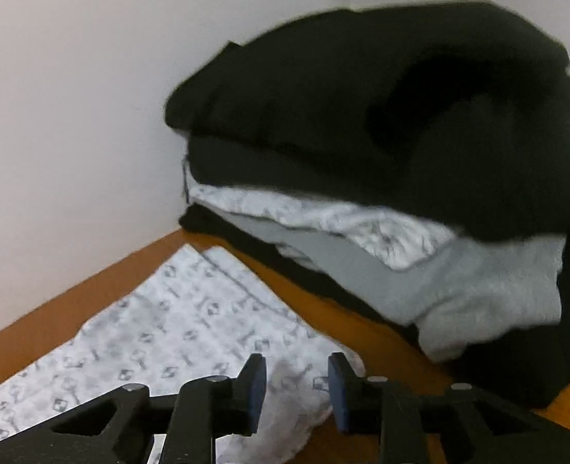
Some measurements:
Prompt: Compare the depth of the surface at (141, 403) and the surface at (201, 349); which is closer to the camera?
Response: the surface at (141, 403)

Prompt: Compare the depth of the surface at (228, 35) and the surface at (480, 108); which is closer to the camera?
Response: the surface at (480, 108)

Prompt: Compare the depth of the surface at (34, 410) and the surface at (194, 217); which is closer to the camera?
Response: the surface at (34, 410)

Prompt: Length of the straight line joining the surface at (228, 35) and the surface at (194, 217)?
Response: 8.8 in

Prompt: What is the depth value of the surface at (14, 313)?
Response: 13.5 in

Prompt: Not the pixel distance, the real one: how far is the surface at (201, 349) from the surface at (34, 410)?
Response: 5.3 in

